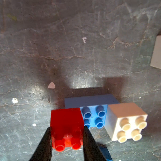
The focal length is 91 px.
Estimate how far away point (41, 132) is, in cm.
13.6
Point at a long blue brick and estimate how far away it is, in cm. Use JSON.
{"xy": [92, 115], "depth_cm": 10.6}
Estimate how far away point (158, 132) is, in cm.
16.6
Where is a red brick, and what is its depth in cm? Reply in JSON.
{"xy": [67, 119], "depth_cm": 8.7}
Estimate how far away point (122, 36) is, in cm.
9.5
